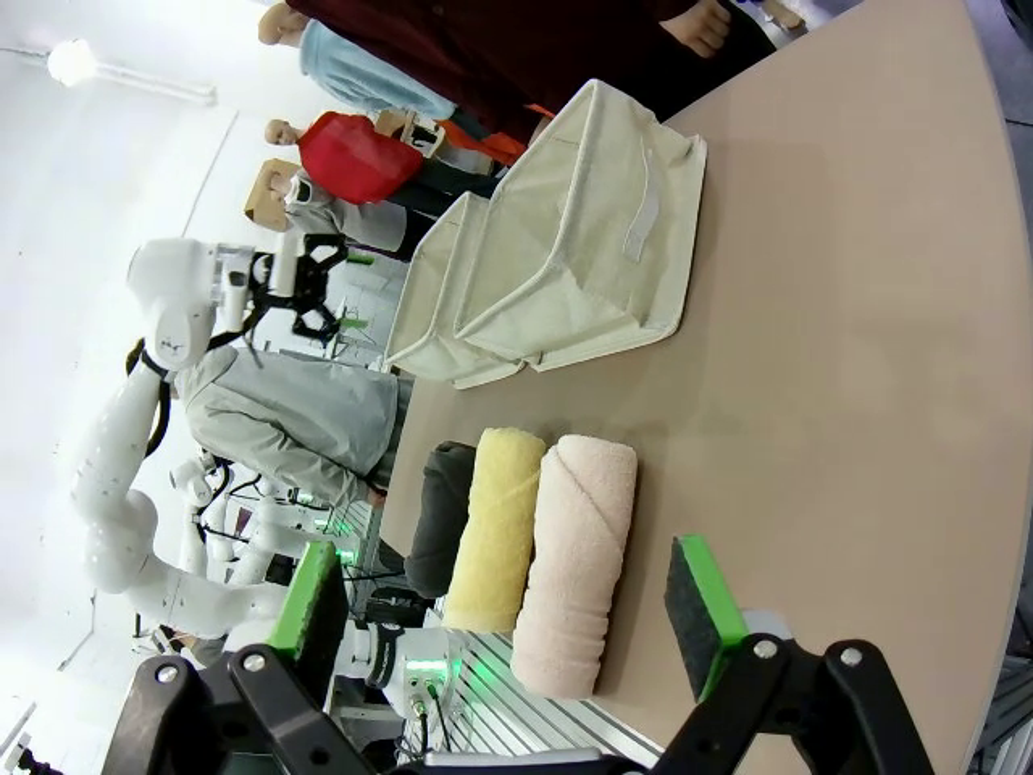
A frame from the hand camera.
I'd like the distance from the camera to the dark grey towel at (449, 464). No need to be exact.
75 cm.
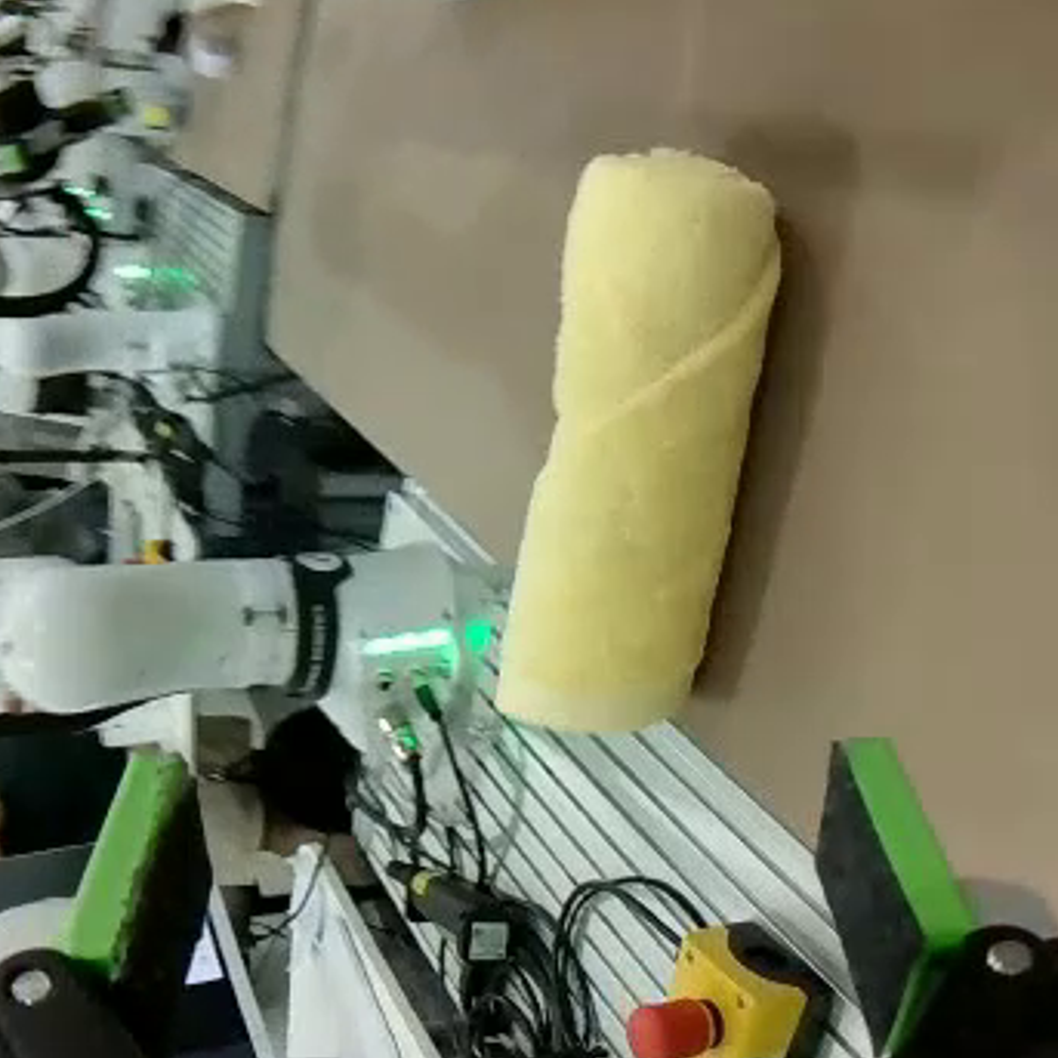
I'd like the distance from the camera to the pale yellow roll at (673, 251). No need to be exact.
37 cm.
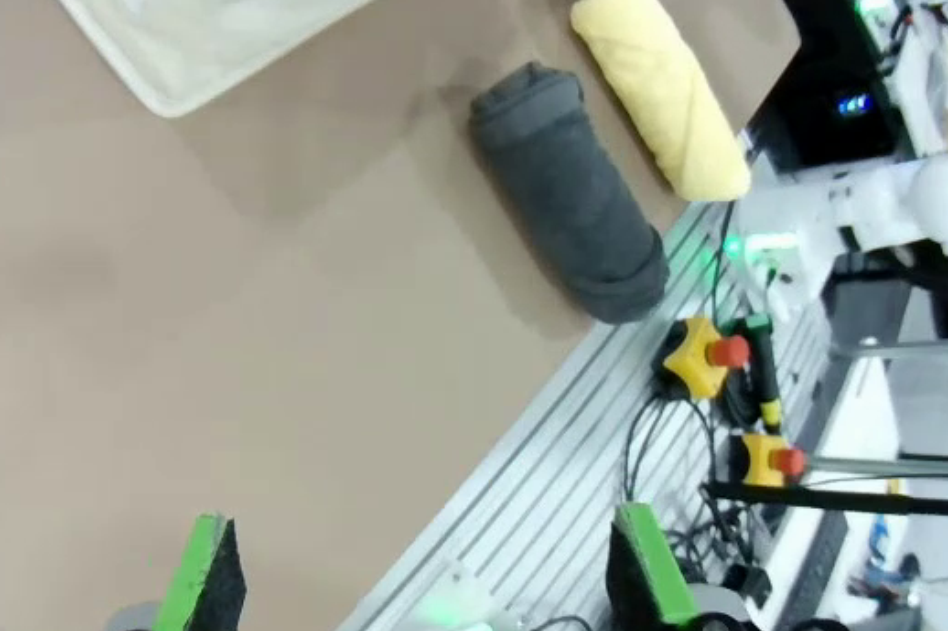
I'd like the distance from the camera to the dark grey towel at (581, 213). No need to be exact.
45 cm.
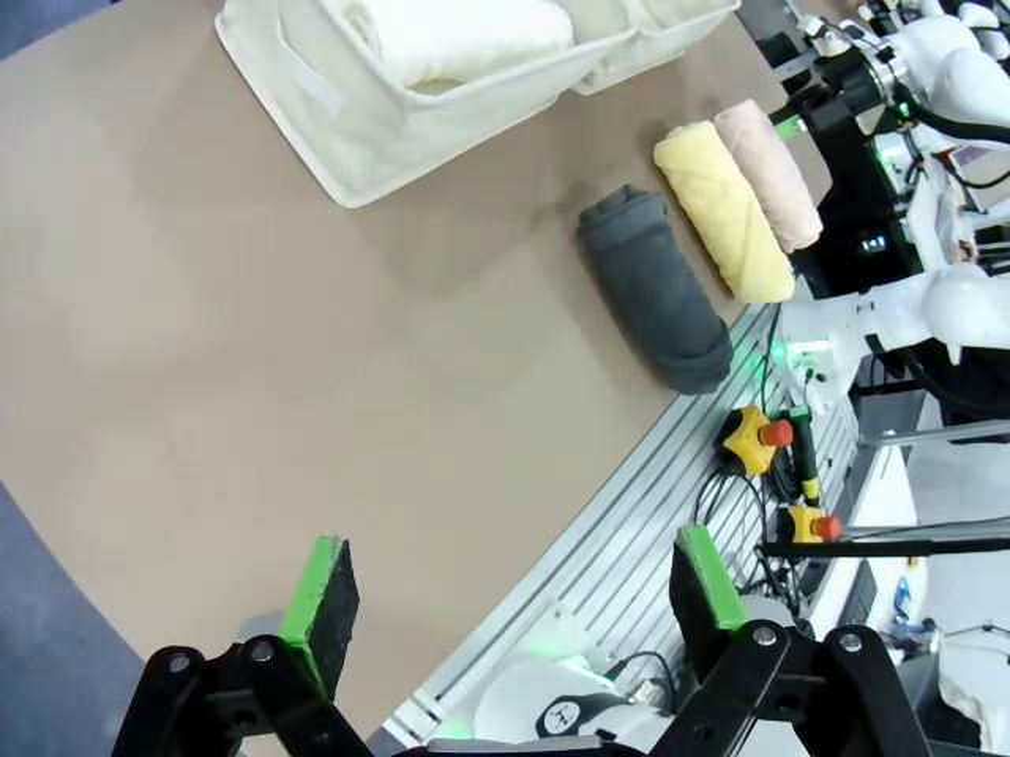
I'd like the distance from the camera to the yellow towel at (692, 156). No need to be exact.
57 cm.
